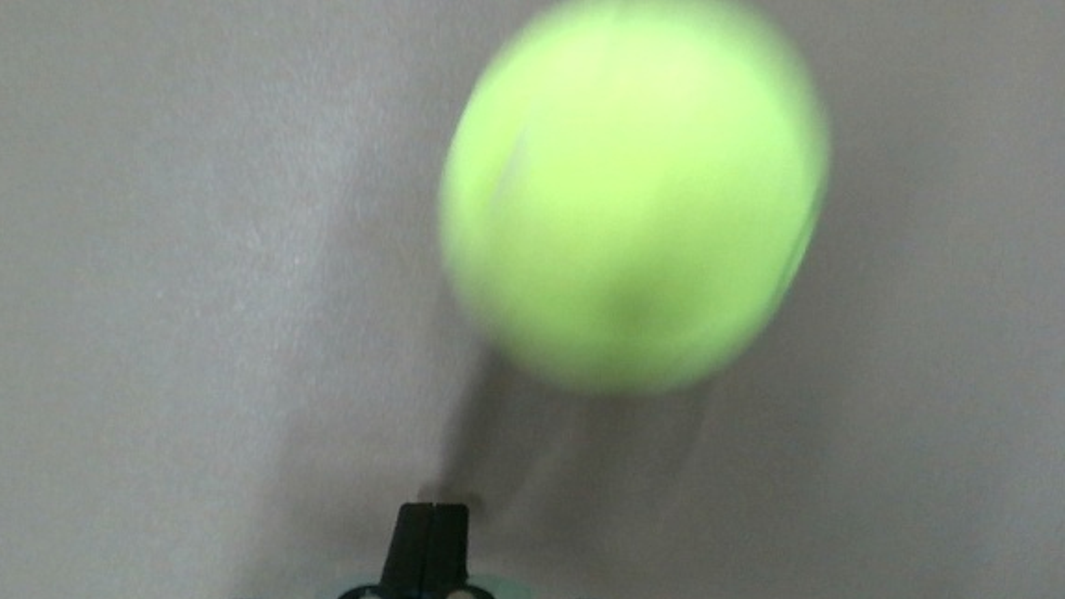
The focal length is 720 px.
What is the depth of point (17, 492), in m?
0.159
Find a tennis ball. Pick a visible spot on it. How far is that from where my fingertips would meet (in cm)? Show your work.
Where the fingertips would meet: at (431, 545), depth ≈ 16.4 cm
Tennis ball: at (633, 173), depth ≈ 15.1 cm
Ahead = object depth − fingertip depth = 15.1 − 16.4 = -1.3 cm
Right of the fingertips ≈ 4.3 cm
Down from the fingertips ≈ -8.3 cm
Straight-line distance = √(ahead² + right² + down²) = √((-1.3)² + 4.3² + (-8.3)²) = 9.4 cm
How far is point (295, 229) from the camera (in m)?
0.157
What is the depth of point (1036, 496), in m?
0.158
